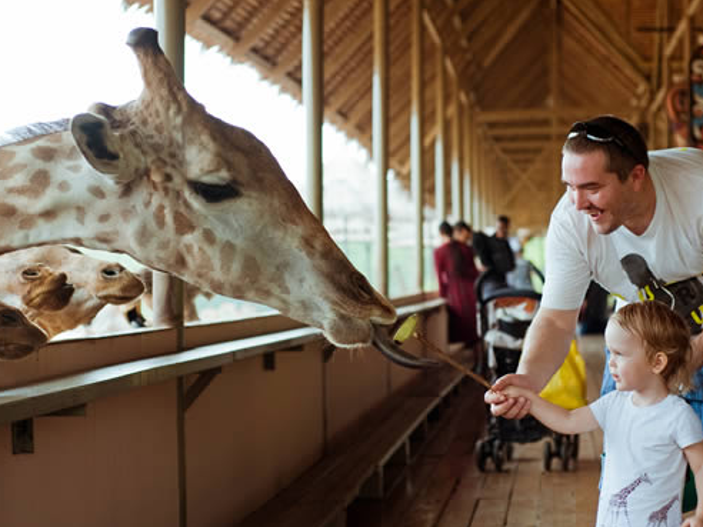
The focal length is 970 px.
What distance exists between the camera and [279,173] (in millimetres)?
2204

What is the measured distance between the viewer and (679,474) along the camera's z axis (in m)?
2.30

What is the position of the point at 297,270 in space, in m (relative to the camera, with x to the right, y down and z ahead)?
(-0.12, 0.02, 2.16)

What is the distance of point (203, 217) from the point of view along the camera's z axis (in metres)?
2.13

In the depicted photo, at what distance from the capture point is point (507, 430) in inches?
215

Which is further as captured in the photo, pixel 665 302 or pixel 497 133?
pixel 497 133

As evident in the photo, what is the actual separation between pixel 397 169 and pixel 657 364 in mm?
14310

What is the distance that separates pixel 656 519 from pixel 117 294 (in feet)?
4.94

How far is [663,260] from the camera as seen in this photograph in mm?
2442

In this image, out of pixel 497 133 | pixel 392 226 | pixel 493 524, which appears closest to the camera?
pixel 493 524

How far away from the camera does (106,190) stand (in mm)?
2093

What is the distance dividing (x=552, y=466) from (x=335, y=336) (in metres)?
3.97

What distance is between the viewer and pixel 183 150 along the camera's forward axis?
6.85 feet

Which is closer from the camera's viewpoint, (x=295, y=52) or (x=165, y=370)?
(x=165, y=370)

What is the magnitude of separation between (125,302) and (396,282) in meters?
6.94

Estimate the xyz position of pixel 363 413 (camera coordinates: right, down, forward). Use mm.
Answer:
(78, 955, 6200)

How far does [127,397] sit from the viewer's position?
2.91 m

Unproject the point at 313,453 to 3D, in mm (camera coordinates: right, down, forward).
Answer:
(-186, 939, 4823)

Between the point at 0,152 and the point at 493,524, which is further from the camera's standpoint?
the point at 493,524

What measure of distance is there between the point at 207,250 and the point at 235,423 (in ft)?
5.74

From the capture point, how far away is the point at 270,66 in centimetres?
669

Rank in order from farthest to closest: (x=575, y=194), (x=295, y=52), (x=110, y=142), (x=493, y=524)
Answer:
(x=295, y=52)
(x=493, y=524)
(x=575, y=194)
(x=110, y=142)

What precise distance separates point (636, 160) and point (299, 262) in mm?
865
